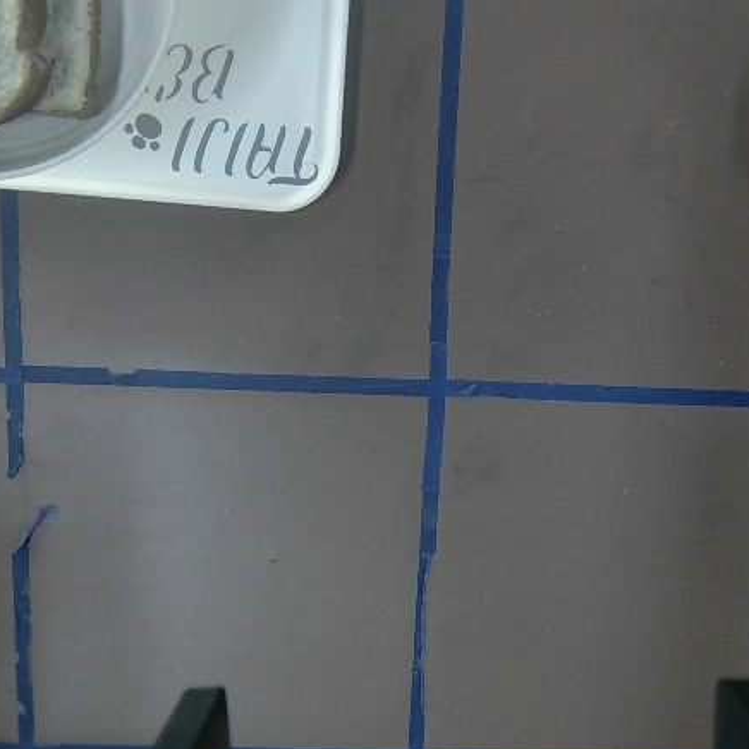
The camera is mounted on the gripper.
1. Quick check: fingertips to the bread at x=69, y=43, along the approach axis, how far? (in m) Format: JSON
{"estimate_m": 0.238}
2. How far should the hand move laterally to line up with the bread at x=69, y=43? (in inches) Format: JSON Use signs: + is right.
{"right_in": -6.7}
